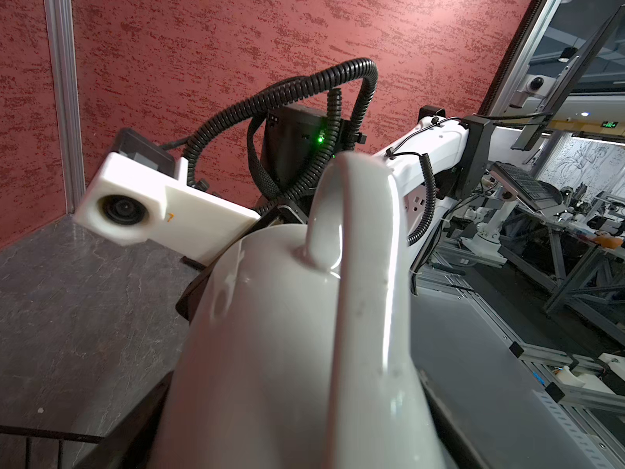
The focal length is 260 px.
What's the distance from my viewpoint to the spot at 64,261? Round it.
52 centimetres.
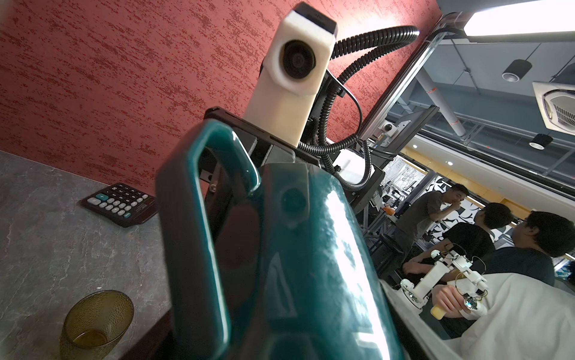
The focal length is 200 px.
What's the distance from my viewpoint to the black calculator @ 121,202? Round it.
51 centimetres.
